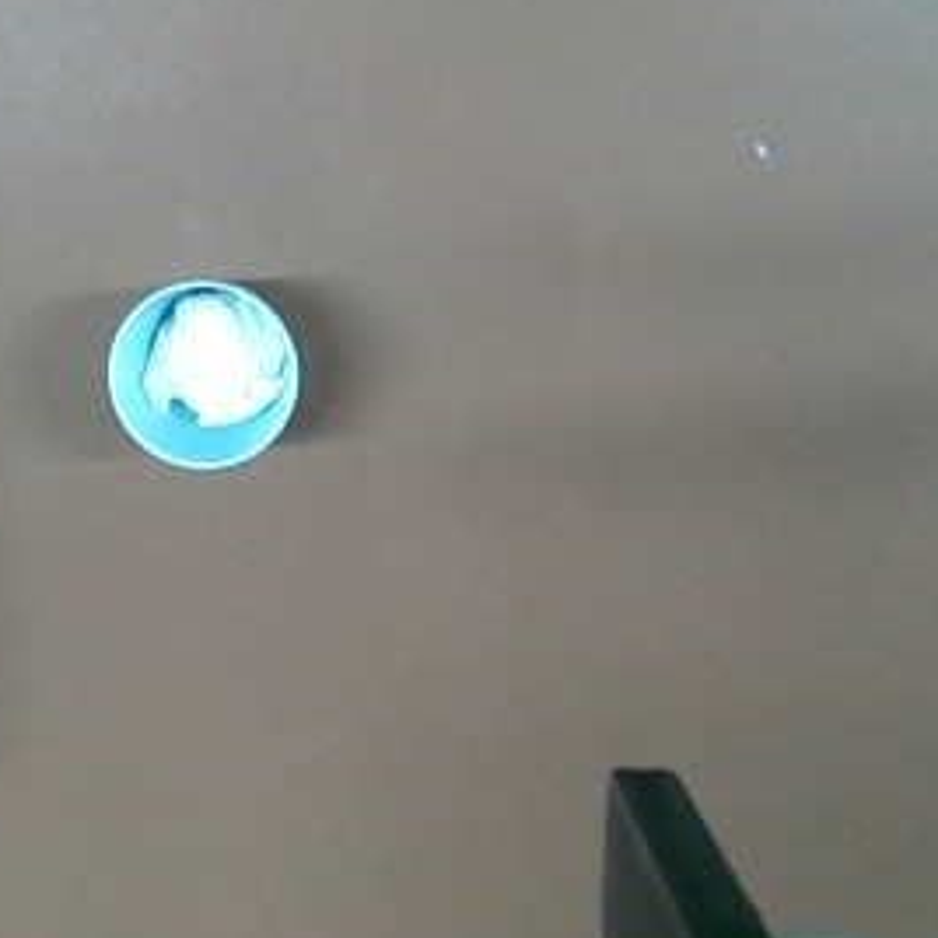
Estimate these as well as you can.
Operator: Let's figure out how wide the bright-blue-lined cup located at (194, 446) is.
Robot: about 81 mm
